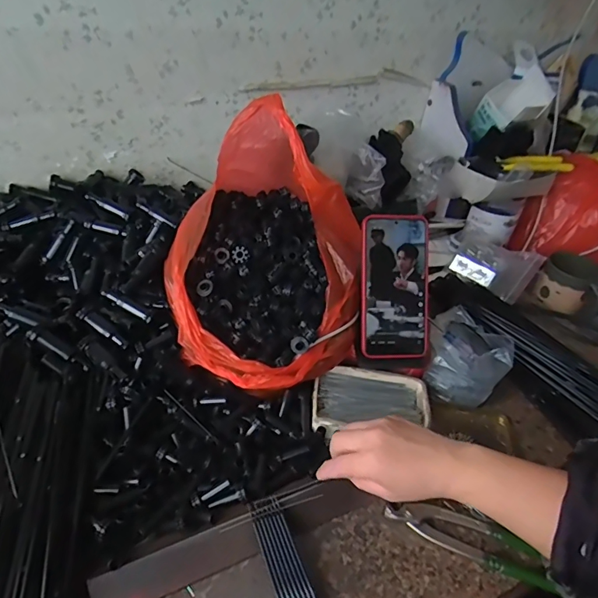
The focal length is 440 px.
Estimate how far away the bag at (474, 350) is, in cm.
56.2
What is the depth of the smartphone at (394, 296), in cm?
51.0
